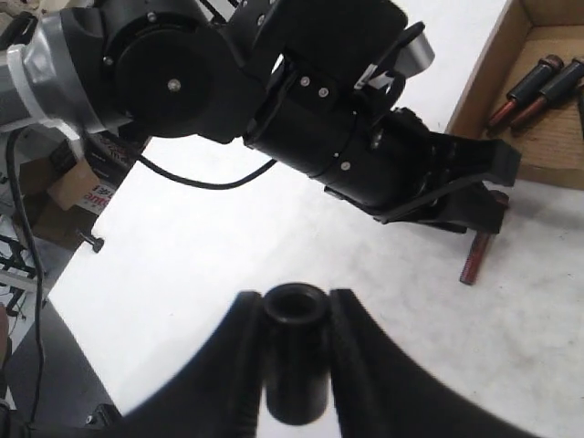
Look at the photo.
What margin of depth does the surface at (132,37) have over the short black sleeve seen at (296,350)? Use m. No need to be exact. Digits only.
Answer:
0.11
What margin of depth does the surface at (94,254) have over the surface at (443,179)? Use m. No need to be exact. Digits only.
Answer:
0.43
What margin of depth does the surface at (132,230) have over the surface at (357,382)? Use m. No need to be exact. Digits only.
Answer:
0.57
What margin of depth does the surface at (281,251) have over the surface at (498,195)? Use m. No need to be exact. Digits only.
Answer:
0.12
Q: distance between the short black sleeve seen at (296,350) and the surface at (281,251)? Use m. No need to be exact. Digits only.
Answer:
0.36
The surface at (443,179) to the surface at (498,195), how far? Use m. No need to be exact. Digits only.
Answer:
0.11
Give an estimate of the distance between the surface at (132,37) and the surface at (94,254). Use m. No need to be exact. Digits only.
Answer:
0.54
